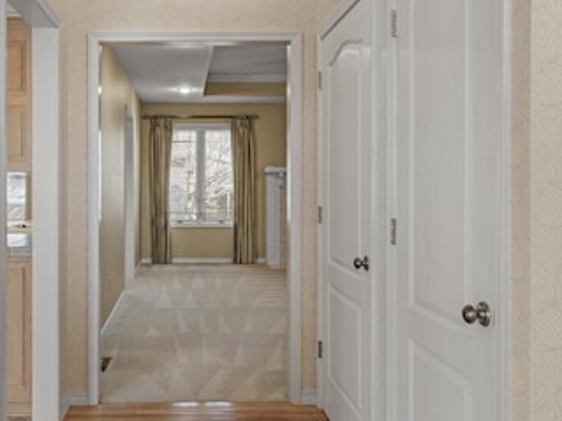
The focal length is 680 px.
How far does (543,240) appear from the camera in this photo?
1511 millimetres

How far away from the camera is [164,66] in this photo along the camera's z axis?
6.93m

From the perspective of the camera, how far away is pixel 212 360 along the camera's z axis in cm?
468

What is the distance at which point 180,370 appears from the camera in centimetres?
440

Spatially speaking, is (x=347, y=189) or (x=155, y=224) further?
(x=155, y=224)

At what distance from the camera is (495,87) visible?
168 cm

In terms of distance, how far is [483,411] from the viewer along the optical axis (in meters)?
1.75

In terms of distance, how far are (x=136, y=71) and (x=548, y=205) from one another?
6.39 m

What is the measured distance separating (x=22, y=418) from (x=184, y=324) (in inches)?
96.0

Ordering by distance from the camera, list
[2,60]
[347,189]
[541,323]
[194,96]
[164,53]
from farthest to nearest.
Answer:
[194,96] > [164,53] > [347,189] > [2,60] > [541,323]

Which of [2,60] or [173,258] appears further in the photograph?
[173,258]

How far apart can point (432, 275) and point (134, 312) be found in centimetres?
472

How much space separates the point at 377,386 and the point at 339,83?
1.41m

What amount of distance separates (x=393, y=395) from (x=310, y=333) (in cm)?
138

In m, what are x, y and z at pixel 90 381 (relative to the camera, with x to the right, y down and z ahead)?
(-1.05, 0.94, 3.68)

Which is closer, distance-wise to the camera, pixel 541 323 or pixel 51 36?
pixel 541 323

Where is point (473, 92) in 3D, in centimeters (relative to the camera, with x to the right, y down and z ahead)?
(49, -31, 181)

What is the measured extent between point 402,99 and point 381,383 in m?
1.04

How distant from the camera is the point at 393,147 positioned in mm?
2438

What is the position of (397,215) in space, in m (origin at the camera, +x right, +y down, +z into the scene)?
(0.40, 0.02, 2.42)

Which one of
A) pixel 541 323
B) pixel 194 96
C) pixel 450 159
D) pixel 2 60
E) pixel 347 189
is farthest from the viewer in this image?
pixel 194 96

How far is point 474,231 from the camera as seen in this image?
1.80 m

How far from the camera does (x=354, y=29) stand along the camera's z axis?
2.95m
